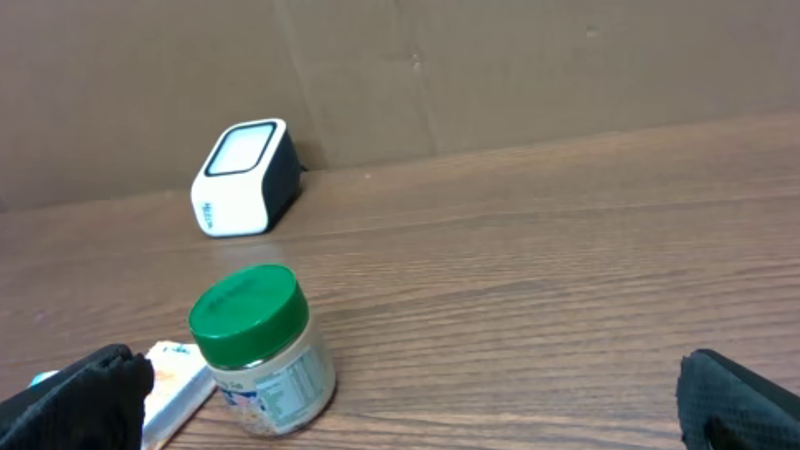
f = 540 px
Whats the length of the jar
Report lengths in inches. No need to be exact. Tell me briefly.
Answer:
around 4 inches
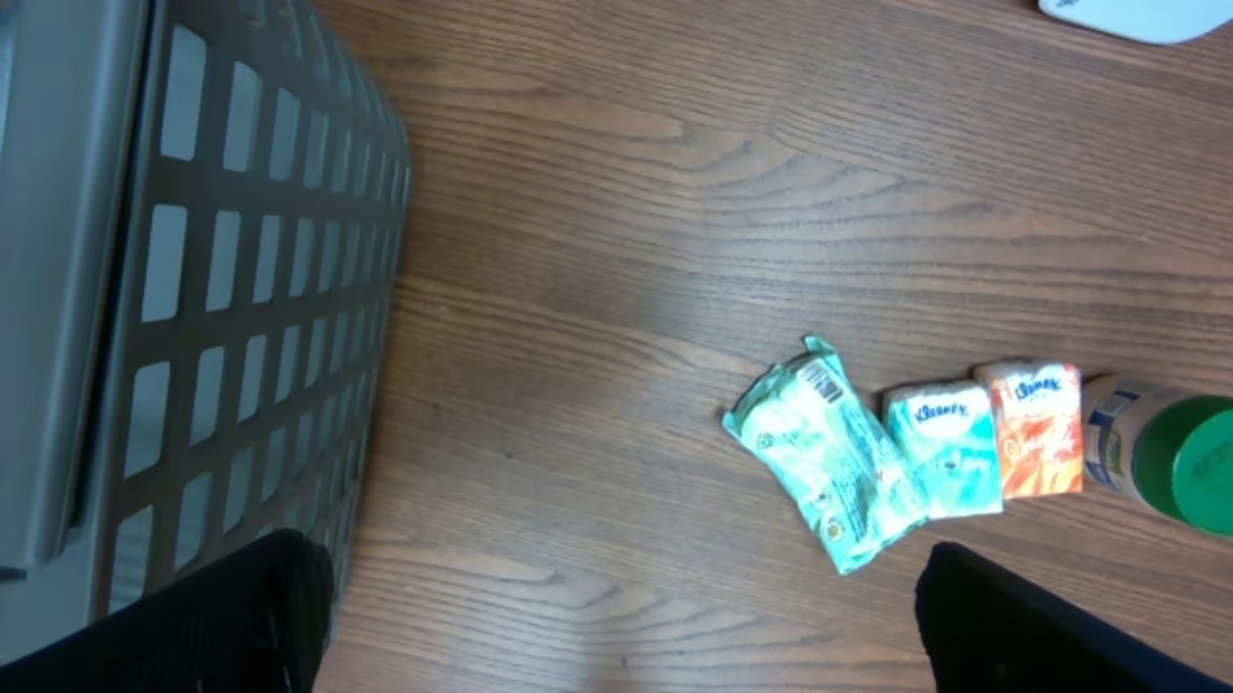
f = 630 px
Whats the length of the teal packet at (802, 422)
Report lengths in inches. No need to be exact. Tell me briefly.
Answer:
around 5 inches
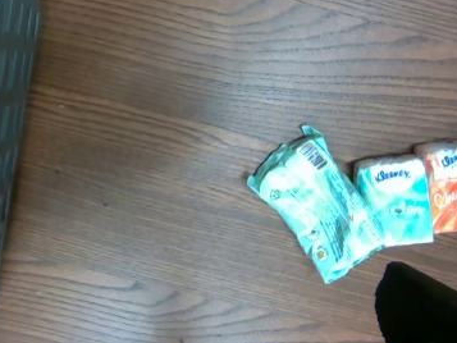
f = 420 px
Whats the length of the teal foil packet at (300, 182)
Report lengths in inches. No need to be exact. Tell me briefly.
Answer:
around 5 inches
